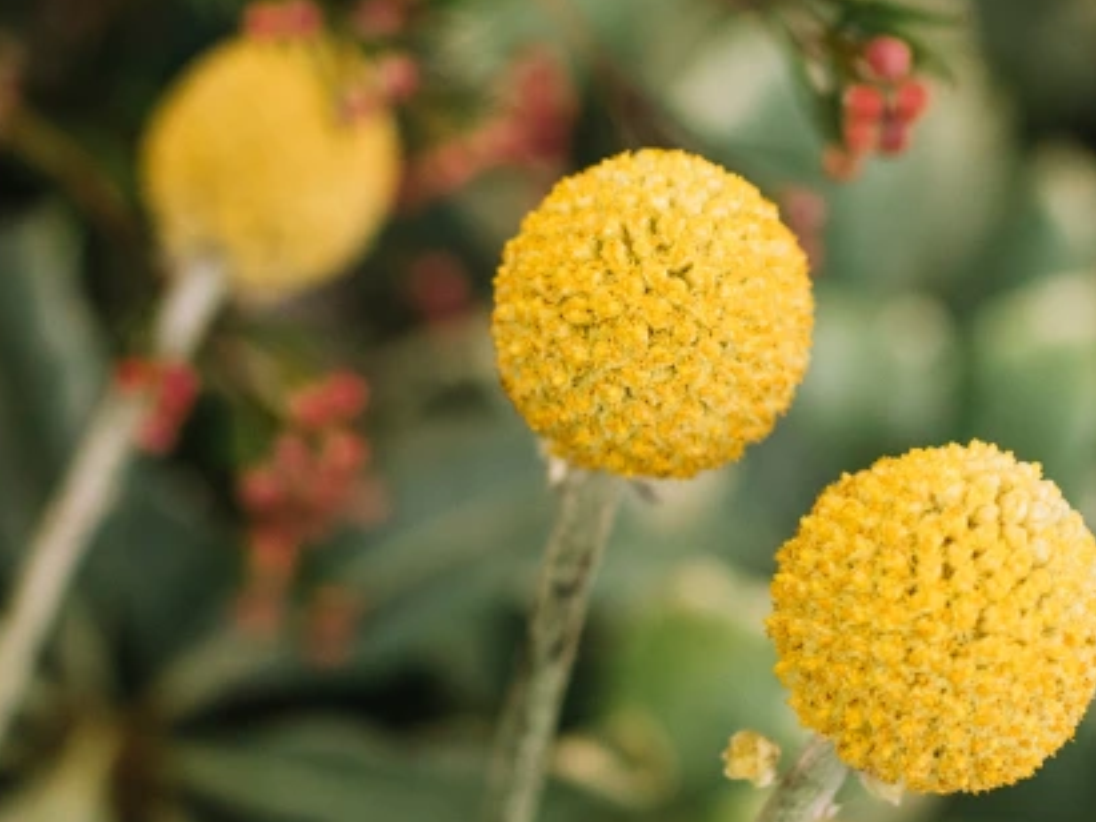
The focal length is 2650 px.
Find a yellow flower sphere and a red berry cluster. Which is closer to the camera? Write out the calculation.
Yellow flower sphere: at (942, 617), depth ~ 19.4 cm
Red berry cluster: at (305, 492), depth ~ 30.6 cm
Compare the depths: 19.4 < 30.6
Closer to the camera: yellow flower sphere
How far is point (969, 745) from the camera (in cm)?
19.7
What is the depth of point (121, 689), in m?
0.347
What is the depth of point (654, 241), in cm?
20.1
